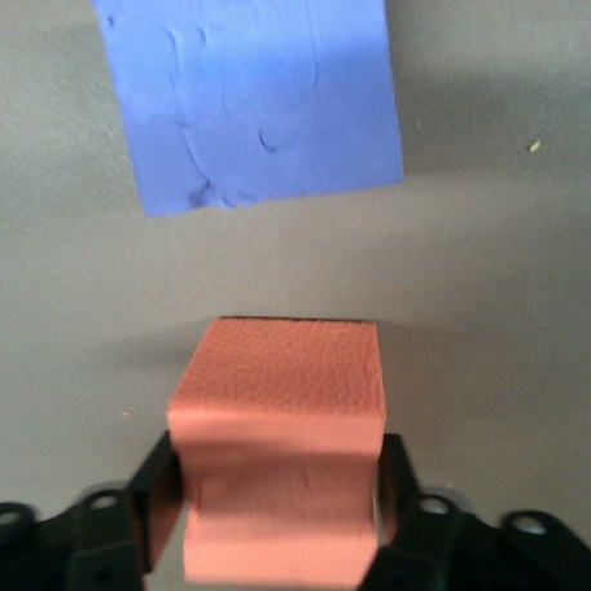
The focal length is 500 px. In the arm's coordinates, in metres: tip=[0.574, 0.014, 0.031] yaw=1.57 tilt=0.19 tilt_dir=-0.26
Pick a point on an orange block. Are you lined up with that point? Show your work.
Orange block: pixel (284, 384)
Where the gripper would land: (282, 475)
Offset right in the picture ≈ 0.003 m
Offset up in the picture ≈ 0.037 m
Picture right, in the arm's axes = (cos(yaw), sin(yaw)) = (cos(1.57), sin(1.57)) = (0.001, 1.000)
Picture up, in the arm's axes = (-sin(yaw), cos(yaw)) = (-1.000, 0.001)
Move = offset right · picture right + offset up · picture up = 0.003 · (0.001, 1.000) + 0.037 · (-1.000, 0.001) = (-0.037, 0.003) m
Target = tip + move = (0.574, 0.014) + (-0.037, 0.003) = (0.537, 0.017) m
Distance to move = √((-0.037)² + 0.003²) = 0.037 m
Lined up (within 0.02 m)? 0.037 ≥ 0.02, so no
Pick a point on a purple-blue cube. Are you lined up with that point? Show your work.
Purple-blue cube: pixel (259, 86)
Where the gripper would land: (282, 475)
Offset right in the picture ≈ 0.003 m
Offset up in the picture ≈ 0.116 m
Picture right, in the arm's axes = (cos(yaw), sin(yaw)) = (cos(1.57), sin(1.57)) = (0.001, 1.000)
Picture up, in the arm's axes = (-sin(yaw), cos(yaw)) = (-1.000, 0.001)
Move = offset right · picture right + offset up · picture up = 0.003 · (0.001, 1.000) + 0.116 · (-1.000, 0.001) = (-0.116, 0.003) m
Target = tip + move = (0.574, 0.014) + (-0.116, 0.003) = (0.458, 0.017) m
Distance to move = √((-0.116)² + 0.003²) = 0.116 m
Lined up (within 0.02 m)? 0.116 ≥ 0.02, so no
